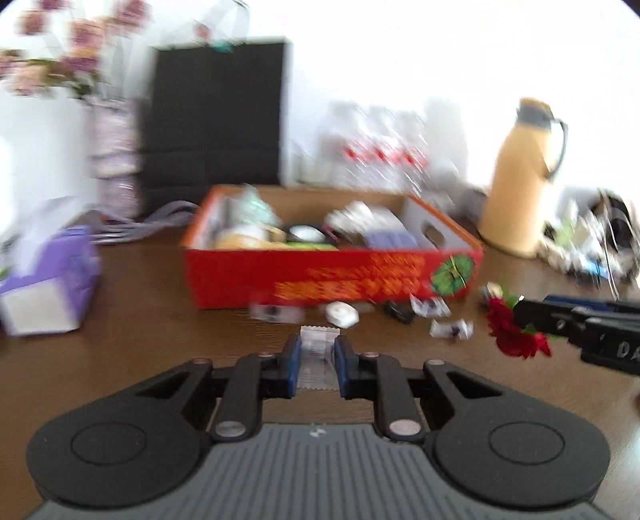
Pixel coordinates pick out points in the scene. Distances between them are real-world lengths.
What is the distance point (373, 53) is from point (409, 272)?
48.2 cm

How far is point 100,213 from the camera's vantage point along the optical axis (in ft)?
1.46

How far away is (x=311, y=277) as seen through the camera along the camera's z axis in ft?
0.97

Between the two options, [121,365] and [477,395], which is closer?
[477,395]

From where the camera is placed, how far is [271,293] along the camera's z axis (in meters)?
0.30

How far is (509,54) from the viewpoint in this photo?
0.49m

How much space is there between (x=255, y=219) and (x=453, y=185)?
426 mm

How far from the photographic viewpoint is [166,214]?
0.46 meters

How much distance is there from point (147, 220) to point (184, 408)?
51.3 centimetres

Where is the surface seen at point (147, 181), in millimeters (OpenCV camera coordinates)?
(-313, -160, 464)

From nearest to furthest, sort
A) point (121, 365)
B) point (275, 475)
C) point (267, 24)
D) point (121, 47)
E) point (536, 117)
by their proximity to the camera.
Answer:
point (275, 475) < point (121, 365) < point (121, 47) < point (536, 117) < point (267, 24)

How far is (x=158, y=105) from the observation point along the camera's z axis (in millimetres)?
405

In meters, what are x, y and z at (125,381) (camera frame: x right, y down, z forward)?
(-0.163, 0.095, 0.201)

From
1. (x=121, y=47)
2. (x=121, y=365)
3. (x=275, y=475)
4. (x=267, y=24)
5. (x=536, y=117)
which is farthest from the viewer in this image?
(x=267, y=24)

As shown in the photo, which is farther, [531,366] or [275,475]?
[531,366]

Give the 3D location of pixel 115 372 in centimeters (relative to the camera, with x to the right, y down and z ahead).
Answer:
(-17.9, 9.1, 20.6)

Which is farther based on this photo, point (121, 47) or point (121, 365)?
point (121, 47)

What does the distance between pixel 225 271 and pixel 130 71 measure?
1.790 ft

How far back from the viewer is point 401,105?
55.6 cm

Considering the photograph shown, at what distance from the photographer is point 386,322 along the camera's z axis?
0.995ft

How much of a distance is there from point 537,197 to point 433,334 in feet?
1.26

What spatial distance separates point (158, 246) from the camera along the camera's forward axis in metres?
0.41

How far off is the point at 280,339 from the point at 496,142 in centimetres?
70.5
